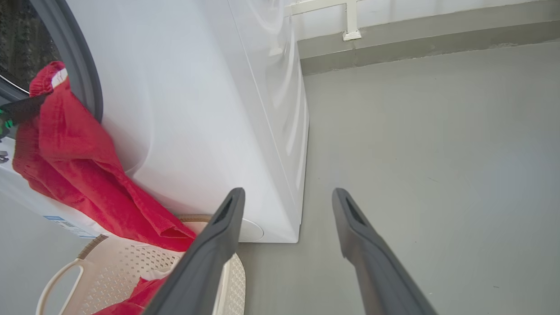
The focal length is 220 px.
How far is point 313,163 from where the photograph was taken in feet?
1.961

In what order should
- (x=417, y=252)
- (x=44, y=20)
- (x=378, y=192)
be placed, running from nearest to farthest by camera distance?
(x=44, y=20) < (x=417, y=252) < (x=378, y=192)

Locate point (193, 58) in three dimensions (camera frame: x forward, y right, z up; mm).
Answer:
(190, -71, 81)

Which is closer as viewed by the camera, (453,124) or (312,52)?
(453,124)

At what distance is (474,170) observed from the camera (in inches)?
18.10

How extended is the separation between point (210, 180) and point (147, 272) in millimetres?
283

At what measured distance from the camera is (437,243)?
0.373 metres

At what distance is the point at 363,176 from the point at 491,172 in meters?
0.256

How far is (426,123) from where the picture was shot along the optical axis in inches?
23.51

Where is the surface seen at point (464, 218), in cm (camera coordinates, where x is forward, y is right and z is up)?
(39.2, 34.4, -11.4)

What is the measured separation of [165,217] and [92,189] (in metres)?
0.099

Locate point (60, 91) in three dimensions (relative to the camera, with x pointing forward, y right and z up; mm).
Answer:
(252, -249, 75)

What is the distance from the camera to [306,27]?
1088 millimetres

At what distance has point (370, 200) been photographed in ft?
1.543

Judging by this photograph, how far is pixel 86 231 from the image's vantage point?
52.6 cm

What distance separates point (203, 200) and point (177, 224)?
2.38 inches

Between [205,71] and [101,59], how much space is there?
0.114 m

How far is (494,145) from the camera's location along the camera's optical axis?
491 millimetres

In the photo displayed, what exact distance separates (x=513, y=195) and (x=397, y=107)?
368mm

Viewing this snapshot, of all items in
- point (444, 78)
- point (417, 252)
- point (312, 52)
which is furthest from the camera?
point (312, 52)

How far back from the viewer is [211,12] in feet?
0.575

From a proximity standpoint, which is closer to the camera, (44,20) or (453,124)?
(44,20)

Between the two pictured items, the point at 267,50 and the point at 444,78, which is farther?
the point at 444,78
